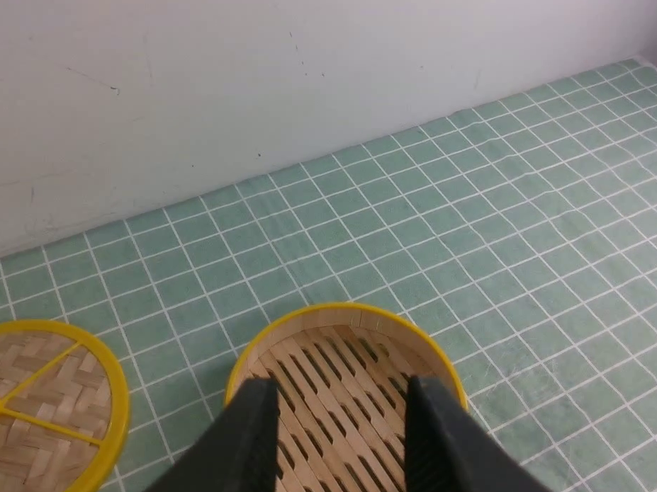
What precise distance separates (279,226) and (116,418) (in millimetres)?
304

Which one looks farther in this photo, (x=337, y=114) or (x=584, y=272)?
(x=337, y=114)

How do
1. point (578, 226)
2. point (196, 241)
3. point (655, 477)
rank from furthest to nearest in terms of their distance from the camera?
1. point (578, 226)
2. point (196, 241)
3. point (655, 477)

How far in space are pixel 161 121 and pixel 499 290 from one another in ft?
1.420

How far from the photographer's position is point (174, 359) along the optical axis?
67.1cm

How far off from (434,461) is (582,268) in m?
0.749

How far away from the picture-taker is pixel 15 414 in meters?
0.583

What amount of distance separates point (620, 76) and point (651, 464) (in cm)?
65.7

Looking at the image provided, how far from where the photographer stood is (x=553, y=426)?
0.647 m

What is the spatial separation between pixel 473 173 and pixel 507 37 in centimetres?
19.5

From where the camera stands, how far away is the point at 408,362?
0.650 m

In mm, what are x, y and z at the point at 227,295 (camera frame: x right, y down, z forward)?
(-115, 57, 727)

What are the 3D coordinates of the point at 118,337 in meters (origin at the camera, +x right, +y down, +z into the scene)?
(-0.226, 0.098, 0.685)

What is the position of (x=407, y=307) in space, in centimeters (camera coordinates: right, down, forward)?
(9.1, 7.1, 73.1)

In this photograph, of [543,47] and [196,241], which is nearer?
[196,241]

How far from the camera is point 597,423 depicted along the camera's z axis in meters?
0.651

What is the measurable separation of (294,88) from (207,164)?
0.142 m

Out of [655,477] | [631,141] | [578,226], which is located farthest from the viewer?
[631,141]

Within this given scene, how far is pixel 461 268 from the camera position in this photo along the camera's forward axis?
2.531ft

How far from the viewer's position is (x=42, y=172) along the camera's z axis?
0.692 m

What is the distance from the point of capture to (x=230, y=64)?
2.314ft

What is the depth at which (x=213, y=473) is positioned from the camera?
8.1 centimetres

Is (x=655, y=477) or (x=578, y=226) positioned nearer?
(x=655, y=477)
